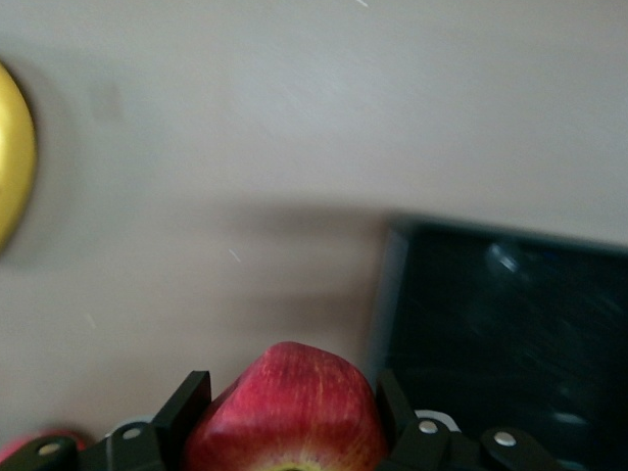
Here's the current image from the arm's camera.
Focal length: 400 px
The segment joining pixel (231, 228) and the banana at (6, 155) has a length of 17.3 cm.
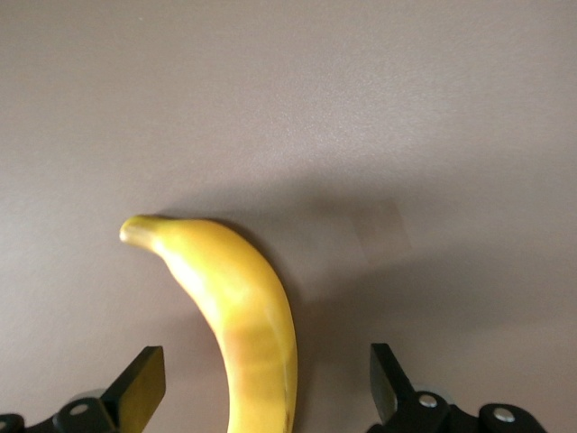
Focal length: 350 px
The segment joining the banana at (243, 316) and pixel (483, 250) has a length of 12.2 cm.
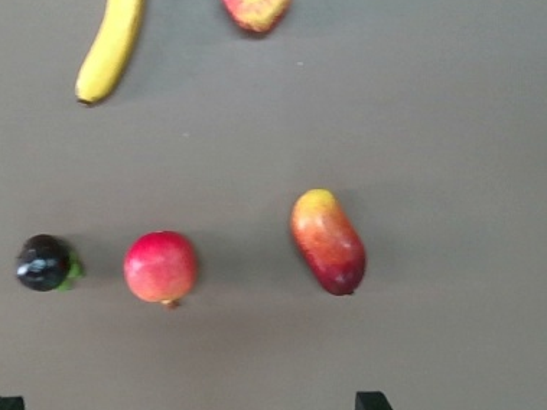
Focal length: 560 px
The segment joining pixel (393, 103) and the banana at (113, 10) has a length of 31.4 cm.
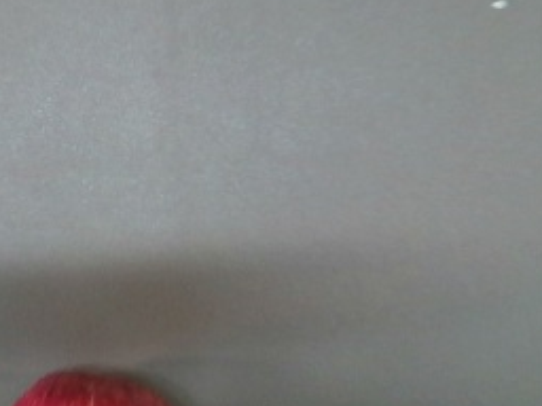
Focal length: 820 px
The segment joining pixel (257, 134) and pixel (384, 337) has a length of 7.6 cm.
